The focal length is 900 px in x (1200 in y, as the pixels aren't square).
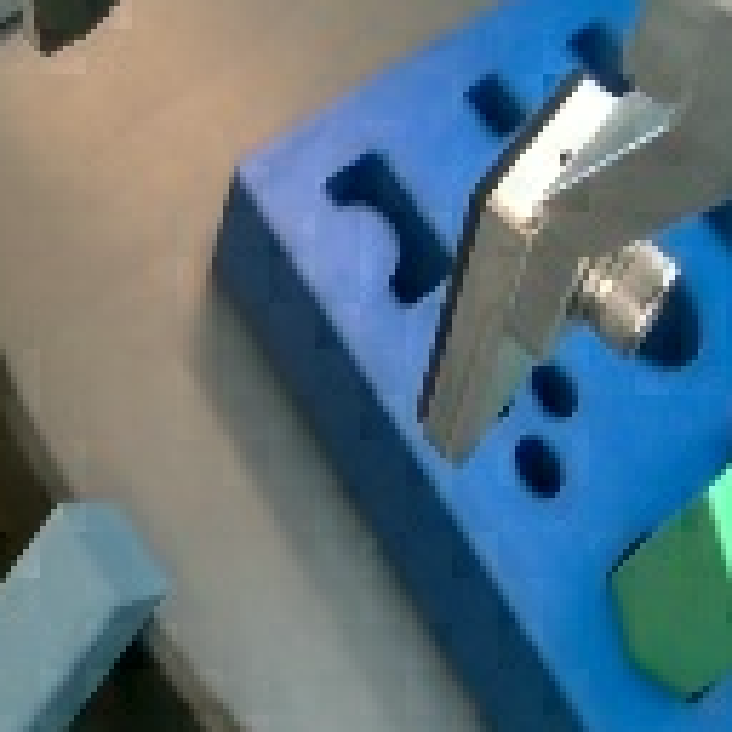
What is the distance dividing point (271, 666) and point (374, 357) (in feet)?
0.297

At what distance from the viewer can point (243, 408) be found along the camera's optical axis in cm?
35.5

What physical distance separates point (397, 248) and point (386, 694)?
12.4 centimetres

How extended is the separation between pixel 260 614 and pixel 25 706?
12.3 cm

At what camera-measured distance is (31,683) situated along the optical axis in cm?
21.0

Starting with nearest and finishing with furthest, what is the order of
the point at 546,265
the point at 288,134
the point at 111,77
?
the point at 546,265 → the point at 288,134 → the point at 111,77

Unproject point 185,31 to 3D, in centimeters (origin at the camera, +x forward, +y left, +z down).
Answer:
(42.4, 8.7, -12.2)

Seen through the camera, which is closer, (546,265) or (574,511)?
(546,265)

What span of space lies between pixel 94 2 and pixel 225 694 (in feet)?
0.681

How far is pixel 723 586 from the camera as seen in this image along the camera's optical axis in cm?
27.6

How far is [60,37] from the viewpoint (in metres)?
0.148

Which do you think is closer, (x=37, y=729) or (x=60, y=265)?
(x=37, y=729)

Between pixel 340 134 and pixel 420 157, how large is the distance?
0.034 metres

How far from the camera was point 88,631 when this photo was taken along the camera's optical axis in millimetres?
210

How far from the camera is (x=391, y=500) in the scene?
33.5 centimetres

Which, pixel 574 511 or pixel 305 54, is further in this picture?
pixel 305 54

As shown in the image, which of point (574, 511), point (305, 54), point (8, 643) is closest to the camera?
point (8, 643)

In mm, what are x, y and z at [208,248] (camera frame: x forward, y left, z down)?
(379, 68, -38)

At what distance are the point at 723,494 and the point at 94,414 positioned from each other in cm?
21.3

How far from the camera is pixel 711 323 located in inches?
15.16

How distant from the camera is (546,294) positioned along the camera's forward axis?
0.111 m

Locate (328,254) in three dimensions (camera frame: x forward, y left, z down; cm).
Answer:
(33.5, 1.5, -3.1)

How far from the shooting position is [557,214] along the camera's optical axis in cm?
10.7
